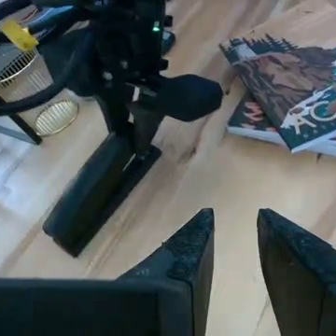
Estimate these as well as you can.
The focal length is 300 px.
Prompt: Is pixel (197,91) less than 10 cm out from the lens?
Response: no

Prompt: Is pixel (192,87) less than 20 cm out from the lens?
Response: no

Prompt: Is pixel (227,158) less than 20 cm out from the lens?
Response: no

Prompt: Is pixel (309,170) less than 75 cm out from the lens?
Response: yes

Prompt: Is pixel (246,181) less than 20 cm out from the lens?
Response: no

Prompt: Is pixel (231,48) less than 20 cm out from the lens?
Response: no

